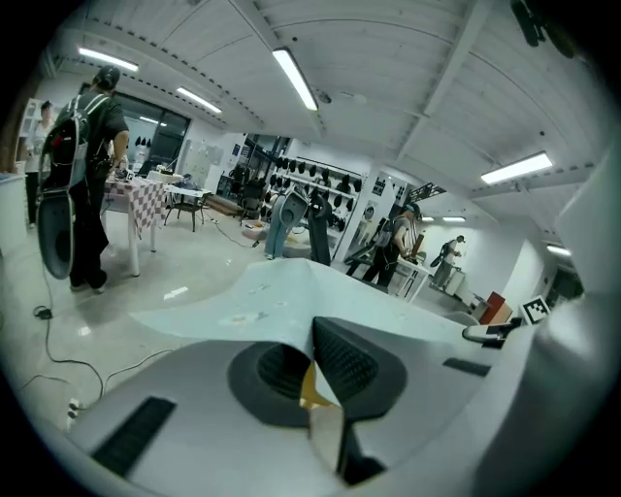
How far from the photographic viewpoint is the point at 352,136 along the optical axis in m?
2.912

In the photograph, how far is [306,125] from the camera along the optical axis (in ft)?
10.073

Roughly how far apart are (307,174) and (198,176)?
3.656m

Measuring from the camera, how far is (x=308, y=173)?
2948 mm

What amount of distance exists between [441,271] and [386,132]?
401.1 cm

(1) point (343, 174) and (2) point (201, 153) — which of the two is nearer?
(1) point (343, 174)

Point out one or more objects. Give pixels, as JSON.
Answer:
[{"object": "tablecloth", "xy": [291, 292]}]

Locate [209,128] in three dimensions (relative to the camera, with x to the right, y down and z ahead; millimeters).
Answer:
(-3392, -3941, 3460)

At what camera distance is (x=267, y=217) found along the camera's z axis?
11.281ft

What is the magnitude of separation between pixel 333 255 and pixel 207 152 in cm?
505.4

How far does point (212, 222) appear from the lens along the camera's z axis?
2.750 meters

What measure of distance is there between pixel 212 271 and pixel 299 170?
8.516 ft

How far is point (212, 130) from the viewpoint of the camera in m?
3.586

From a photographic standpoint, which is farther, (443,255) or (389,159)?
(443,255)

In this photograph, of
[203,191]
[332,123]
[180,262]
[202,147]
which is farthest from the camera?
[202,147]

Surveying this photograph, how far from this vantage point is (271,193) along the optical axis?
326.0 centimetres

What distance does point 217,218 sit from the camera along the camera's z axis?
307.3 centimetres

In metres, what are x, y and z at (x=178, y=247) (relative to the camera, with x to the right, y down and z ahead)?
(-1.739, 0.008, 1.520)
